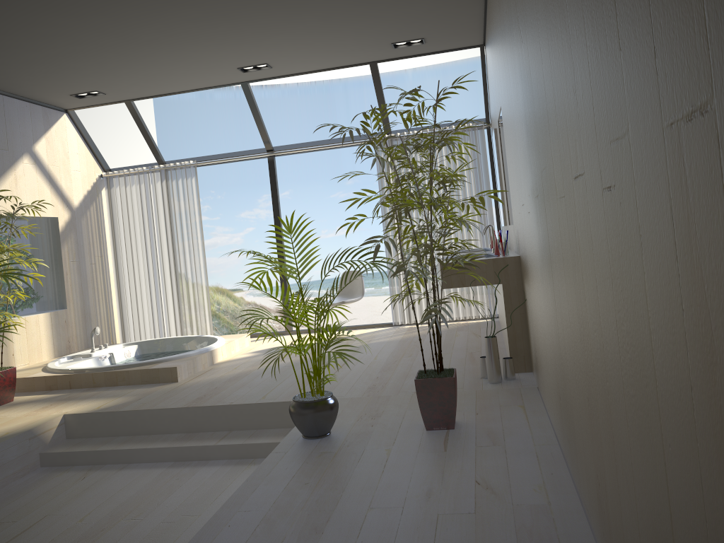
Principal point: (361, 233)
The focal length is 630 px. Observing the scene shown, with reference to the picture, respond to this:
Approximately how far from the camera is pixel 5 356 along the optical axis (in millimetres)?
5671

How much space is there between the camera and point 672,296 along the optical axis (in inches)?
34.6

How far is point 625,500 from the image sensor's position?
1382 millimetres

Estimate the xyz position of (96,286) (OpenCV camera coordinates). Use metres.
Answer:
(-3.02, 0.60, 7.12)

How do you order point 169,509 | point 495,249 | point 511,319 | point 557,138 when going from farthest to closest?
1. point 495,249
2. point 511,319
3. point 169,509
4. point 557,138

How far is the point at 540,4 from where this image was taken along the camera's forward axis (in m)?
1.90

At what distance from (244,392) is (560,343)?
2730mm

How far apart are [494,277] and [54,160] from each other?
492 centimetres

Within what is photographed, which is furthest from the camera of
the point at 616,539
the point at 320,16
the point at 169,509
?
the point at 320,16

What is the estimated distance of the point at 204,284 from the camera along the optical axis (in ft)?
23.7

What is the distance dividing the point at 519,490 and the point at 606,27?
1805 millimetres

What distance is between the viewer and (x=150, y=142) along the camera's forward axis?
23.5 feet

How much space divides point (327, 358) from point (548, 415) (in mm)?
2520

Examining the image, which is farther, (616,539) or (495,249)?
(495,249)

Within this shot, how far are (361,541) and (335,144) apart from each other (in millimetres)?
5243

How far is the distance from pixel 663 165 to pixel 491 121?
573 cm

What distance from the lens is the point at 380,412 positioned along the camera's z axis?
3558mm

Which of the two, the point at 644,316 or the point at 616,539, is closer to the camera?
the point at 644,316

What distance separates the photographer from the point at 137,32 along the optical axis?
4.82 m

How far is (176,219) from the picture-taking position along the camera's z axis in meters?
7.25

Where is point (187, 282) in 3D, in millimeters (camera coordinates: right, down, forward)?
(-2010, 559, 7217)

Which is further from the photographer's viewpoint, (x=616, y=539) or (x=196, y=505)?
(x=196, y=505)

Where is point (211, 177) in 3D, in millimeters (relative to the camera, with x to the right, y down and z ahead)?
(-4018, -1520, 16738)
